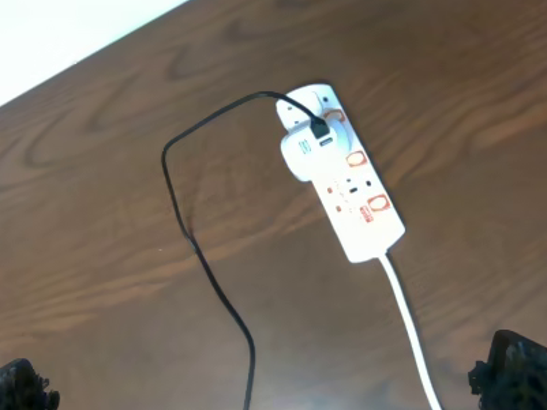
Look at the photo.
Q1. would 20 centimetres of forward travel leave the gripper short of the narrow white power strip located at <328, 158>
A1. yes

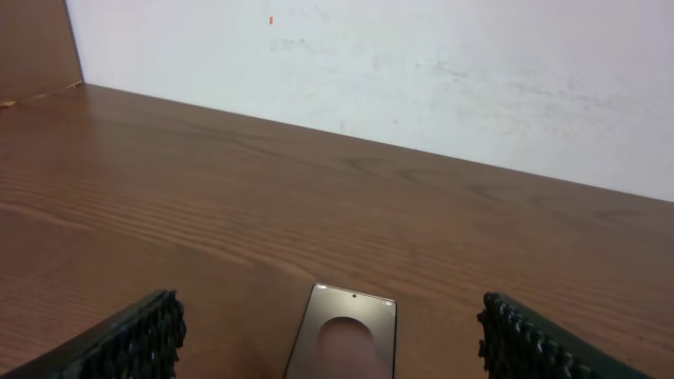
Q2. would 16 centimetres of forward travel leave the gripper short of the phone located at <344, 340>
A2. no

